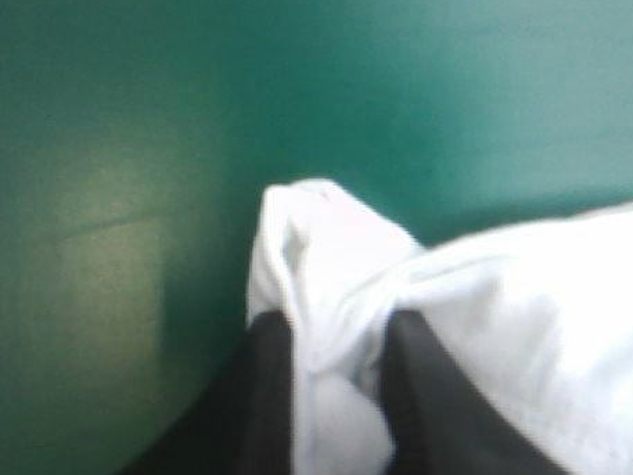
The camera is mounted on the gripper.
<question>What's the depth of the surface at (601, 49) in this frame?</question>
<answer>around 11.2cm</answer>
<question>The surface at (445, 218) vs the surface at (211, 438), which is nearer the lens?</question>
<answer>the surface at (211, 438)</answer>
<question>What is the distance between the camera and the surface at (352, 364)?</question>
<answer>around 11.4cm</answer>
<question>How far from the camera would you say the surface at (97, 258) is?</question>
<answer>around 13.2cm</answer>
